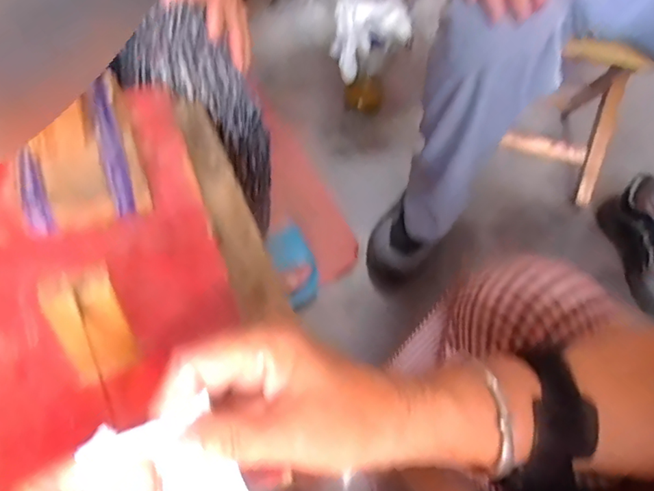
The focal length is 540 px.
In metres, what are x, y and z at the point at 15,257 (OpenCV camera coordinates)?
(-0.212, 0.008, 0.369)

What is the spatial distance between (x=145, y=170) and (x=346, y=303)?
0.52 meters

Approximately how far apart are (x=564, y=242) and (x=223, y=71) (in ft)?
2.50

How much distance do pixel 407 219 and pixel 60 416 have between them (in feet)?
2.26

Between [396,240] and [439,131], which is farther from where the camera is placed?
[396,240]

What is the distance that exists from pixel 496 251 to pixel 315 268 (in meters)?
0.35

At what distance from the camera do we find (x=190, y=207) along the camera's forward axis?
1.362 feet

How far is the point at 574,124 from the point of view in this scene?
1250mm

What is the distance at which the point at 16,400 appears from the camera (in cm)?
30.7

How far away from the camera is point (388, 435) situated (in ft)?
0.79

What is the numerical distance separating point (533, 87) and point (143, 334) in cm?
56.1

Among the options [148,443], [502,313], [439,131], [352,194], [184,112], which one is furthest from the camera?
[352,194]

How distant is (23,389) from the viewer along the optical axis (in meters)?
0.31

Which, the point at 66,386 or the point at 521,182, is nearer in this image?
the point at 66,386

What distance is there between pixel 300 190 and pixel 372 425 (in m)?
0.84

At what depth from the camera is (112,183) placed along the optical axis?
15.65 inches

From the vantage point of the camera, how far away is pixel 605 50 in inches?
32.67

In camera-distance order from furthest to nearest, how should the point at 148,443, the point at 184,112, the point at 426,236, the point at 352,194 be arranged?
1. the point at 352,194
2. the point at 426,236
3. the point at 184,112
4. the point at 148,443

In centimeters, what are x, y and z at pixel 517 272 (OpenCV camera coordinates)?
(13.3, 1.9, 37.5)

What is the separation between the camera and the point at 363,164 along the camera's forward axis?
1089mm

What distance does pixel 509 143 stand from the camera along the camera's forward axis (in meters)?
1.09

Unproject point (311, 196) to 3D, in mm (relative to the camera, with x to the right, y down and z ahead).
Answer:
(-29, -95, 1048)

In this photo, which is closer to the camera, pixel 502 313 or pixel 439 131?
pixel 502 313
